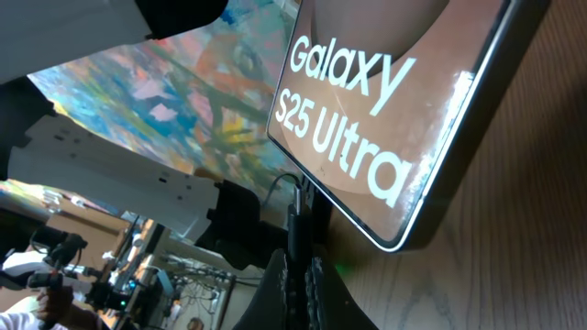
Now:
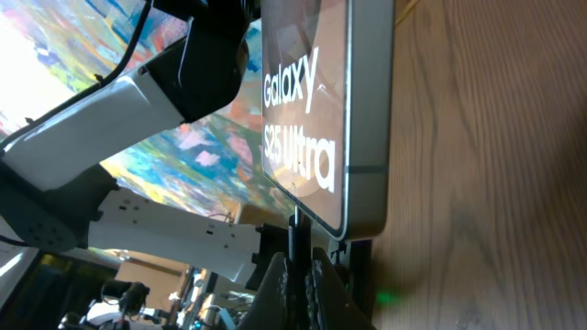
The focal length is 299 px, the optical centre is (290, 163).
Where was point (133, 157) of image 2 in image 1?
[76, 99]
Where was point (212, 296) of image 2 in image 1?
[151, 257]
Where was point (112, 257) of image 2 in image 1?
[40, 208]
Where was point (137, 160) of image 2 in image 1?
[80, 104]
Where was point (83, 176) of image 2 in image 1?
[8, 91]
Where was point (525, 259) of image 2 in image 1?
[486, 239]
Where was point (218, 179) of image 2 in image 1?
[173, 137]
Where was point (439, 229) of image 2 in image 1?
hidden
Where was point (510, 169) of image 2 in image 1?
[483, 152]
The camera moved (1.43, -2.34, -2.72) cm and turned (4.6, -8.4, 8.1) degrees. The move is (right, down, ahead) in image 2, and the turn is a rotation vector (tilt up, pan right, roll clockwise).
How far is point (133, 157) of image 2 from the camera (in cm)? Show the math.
In image 1: (76, 99)
Lens distortion: small
Without the rotation = (76, 99) rotated by (-4.6, 8.4, -8.1) degrees = (133, 153)
Parallax in y = 153 − 157 = -4 px, too small to triangulate
Depth by eye ≈ 152.0 cm
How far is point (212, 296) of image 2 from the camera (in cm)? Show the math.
In image 1: (151, 257)
Lens distortion: small
Without the rotation = (151, 257) rotated by (-4.6, 8.4, -8.1) degrees = (213, 294)
Parallax in y = 294 − 296 = -2 px, too small to triangulate
Depth by eye ≈ 138.5 cm
